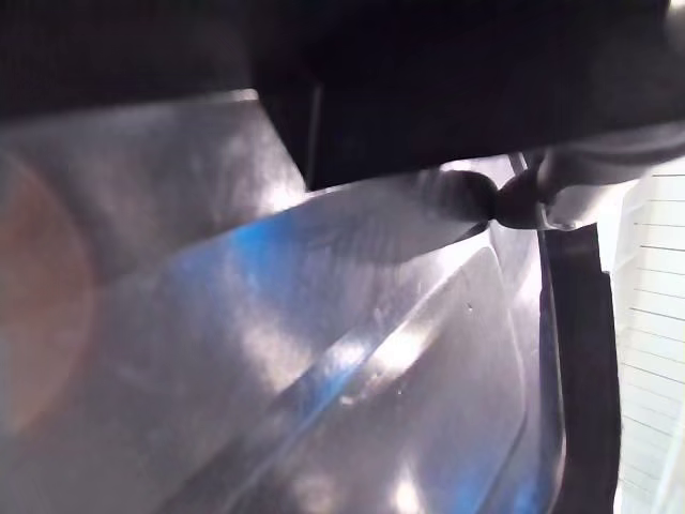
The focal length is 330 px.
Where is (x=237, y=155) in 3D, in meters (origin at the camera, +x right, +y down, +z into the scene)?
(-0.023, -0.024, 0.067)

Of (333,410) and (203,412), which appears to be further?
(333,410)

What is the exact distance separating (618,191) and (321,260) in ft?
0.25

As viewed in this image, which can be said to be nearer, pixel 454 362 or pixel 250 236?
pixel 250 236

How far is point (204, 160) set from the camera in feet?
0.21

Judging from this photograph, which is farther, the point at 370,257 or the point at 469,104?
the point at 370,257

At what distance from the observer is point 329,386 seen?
3.18 inches

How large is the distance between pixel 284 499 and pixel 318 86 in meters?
0.09

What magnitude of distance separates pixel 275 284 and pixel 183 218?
0.02 metres

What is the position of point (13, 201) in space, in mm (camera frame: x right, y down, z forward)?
(-47, -10, 46)

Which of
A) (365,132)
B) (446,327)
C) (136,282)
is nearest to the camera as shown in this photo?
(136,282)

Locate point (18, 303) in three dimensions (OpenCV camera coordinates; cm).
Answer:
(-4.6, 0.4, 4.6)

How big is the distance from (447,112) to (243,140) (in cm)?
4.1

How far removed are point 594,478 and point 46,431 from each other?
26.7cm

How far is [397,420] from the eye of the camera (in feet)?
0.36

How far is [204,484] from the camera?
6.1cm

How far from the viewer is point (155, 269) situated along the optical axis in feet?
0.19

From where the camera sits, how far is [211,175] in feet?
0.21

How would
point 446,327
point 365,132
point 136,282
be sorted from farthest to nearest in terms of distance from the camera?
point 446,327, point 365,132, point 136,282

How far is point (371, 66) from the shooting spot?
61 millimetres

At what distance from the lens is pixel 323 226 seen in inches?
3.17

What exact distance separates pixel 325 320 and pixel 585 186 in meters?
0.07

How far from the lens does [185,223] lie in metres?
0.06
